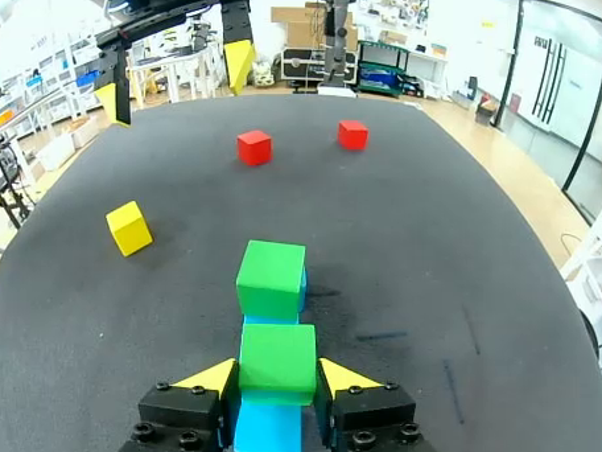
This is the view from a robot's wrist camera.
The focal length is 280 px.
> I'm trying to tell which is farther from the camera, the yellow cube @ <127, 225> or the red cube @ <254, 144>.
red cube
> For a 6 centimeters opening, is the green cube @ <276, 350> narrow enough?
Yes
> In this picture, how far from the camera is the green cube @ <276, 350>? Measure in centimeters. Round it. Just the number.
10
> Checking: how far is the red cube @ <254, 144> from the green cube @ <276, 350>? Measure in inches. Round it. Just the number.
10
